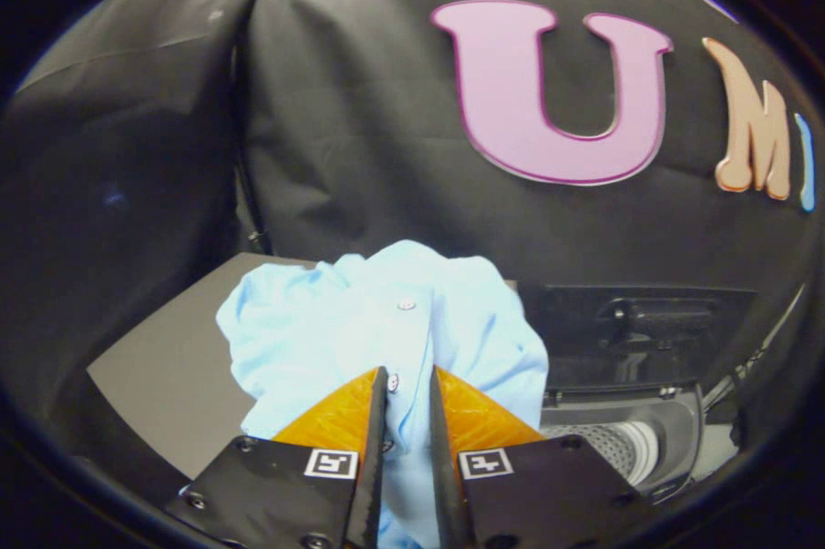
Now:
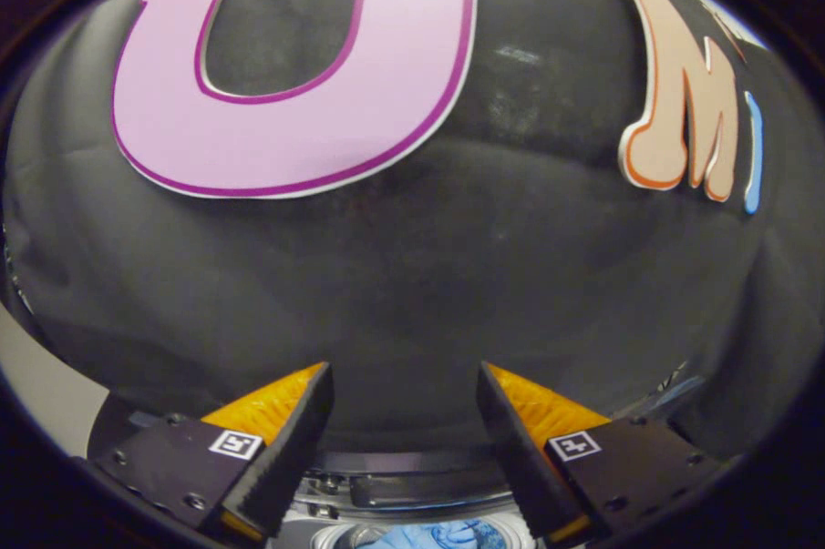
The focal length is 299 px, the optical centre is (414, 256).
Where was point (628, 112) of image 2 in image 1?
[720, 156]
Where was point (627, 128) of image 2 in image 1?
[719, 163]
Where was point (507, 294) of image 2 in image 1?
[671, 246]
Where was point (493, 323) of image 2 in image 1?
[664, 263]
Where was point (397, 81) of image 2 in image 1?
[640, 146]
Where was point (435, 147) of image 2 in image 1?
[651, 175]
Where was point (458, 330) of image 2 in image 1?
[649, 266]
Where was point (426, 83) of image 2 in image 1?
[649, 147]
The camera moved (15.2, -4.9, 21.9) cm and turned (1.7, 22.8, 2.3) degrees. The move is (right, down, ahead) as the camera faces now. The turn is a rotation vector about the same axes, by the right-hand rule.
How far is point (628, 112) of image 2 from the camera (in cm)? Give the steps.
Match in image 1: (720, 156)
Lens distortion: too large to triangulate
Estimated depth: about 14.5 cm
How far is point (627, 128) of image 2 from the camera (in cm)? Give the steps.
Match in image 1: (719, 163)
Lens distortion: too large to triangulate
Estimated depth: about 14.7 cm
